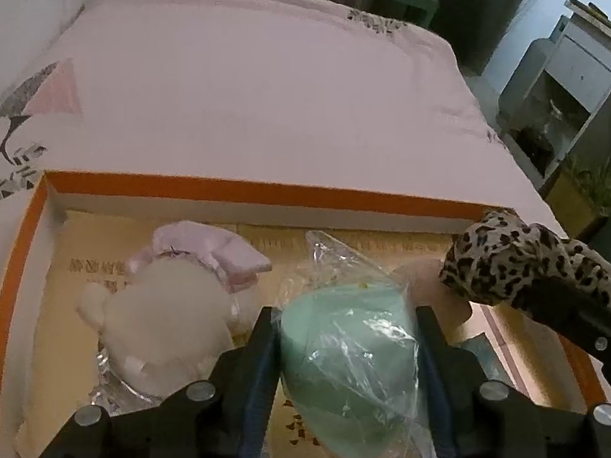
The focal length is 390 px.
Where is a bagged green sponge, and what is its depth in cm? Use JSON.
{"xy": [347, 376], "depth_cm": 9.5}
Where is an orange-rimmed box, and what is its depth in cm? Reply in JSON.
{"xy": [253, 190], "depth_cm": 19.6}
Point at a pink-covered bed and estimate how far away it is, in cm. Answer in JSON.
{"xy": [259, 105], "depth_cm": 30.6}
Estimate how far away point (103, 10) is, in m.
0.354
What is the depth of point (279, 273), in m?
0.200
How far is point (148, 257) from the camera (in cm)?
13.8
